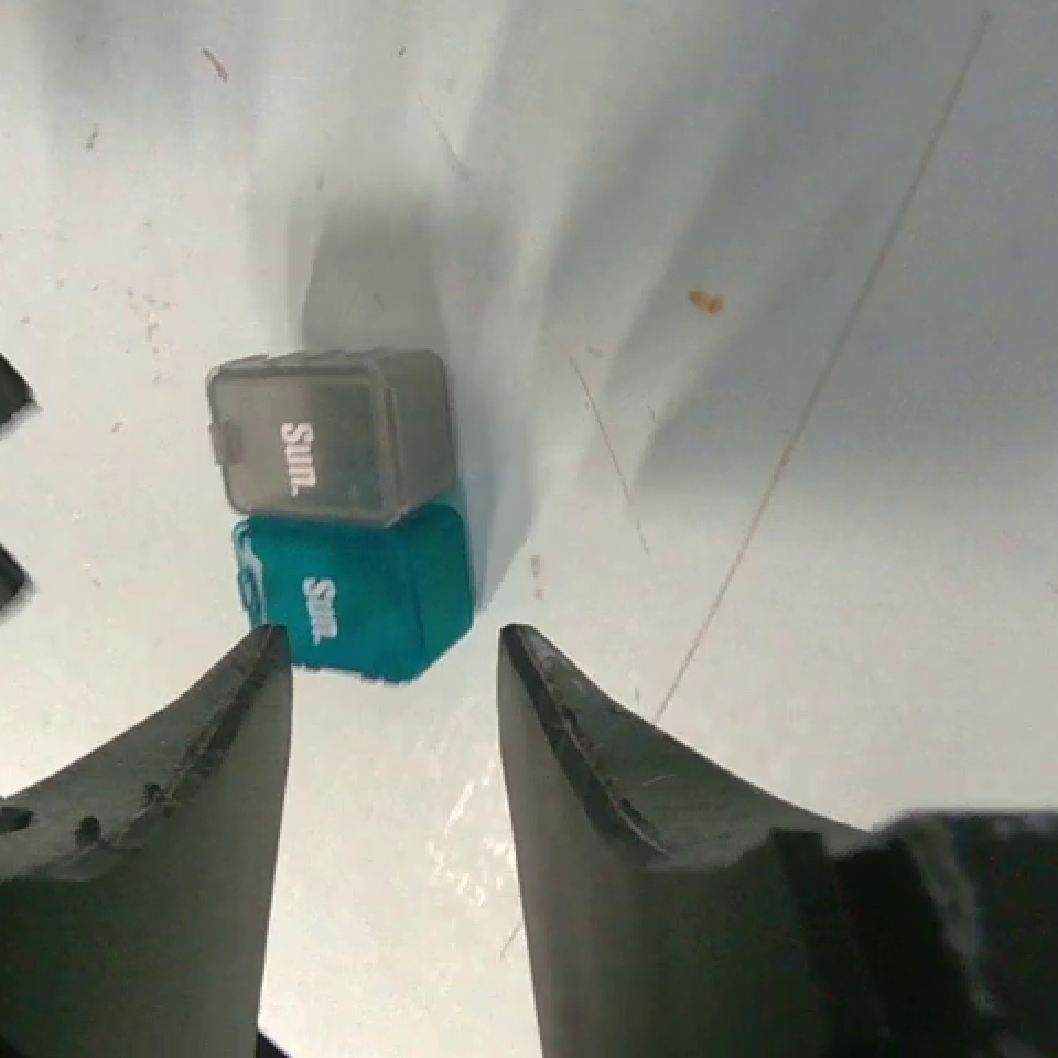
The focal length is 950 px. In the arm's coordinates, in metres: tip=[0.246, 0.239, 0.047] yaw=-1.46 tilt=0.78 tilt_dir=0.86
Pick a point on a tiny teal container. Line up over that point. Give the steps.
Tiny teal container: at (366, 589)
Spot straight below the gripper: (490, 578)
Offset right in the picture ≈ -0.014 m
Offset up in the picture ≈ 0.002 m
Picture right, in the arm's axes = (cos(yaw), sin(yaw)) = (cos(-1.46), sin(-1.46)) = (0.111, -0.994)
Picture up, in the arm's axes = (-sin(yaw), cos(yaw)) = (0.994, 0.111)
Move = offset right · picture right + offset up · picture up = -0.014 · (0.111, -0.994) + 0.002 · (0.994, 0.111) = (0.000, 0.014) m
Goal = tip + move = (0.246, 0.239) + (0.000, 0.014) = (0.246, 0.253) m
Distance to move = √(0.000² + 0.014²) = 0.014 m
Lined up already (within 0.02 m)? 0.014 < 0.02, so yes
